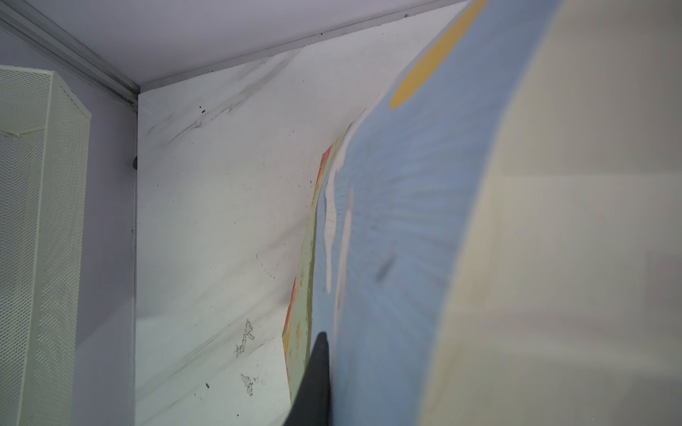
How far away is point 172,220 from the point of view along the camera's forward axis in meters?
0.384

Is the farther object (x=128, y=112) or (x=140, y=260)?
(x=128, y=112)

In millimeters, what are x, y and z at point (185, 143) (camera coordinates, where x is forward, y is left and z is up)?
(404, 252, 105)

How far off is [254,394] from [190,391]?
0.095 metres

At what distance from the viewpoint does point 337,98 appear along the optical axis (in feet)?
1.229

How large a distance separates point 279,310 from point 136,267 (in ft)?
0.827

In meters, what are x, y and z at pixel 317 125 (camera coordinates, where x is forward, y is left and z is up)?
(0.372, 0.028, 0.122)

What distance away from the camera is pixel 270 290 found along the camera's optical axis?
1.115ft

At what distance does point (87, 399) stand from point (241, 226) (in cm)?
29.2

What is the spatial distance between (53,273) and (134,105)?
1.245ft

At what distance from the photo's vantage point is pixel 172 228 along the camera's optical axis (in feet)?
1.252

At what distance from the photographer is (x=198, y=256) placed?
1.202 feet

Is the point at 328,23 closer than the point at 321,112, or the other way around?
the point at 321,112

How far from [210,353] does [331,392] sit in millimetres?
351

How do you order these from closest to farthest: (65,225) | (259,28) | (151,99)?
(65,225), (259,28), (151,99)

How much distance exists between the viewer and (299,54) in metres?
0.399

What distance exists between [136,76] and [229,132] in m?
0.235

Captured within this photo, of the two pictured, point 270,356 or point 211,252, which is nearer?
point 270,356

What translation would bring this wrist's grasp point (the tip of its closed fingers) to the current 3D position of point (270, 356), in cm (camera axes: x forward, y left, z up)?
(23.0, 8.6, -13.5)

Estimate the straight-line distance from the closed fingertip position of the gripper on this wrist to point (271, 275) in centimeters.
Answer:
26.7

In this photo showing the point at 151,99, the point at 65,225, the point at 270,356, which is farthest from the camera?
the point at 151,99

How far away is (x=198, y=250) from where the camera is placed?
36.8 centimetres

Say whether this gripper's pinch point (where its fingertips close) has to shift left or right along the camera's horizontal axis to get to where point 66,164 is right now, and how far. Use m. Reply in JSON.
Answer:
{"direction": "left", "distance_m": 0.252}

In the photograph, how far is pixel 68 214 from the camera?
8.81 inches

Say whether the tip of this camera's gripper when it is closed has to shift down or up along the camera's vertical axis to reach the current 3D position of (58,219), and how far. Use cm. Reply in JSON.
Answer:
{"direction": "up", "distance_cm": 4.2}

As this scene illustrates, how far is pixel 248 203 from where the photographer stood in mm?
367

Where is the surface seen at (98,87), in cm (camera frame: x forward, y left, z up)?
(41.6, 41.3, 19.9)
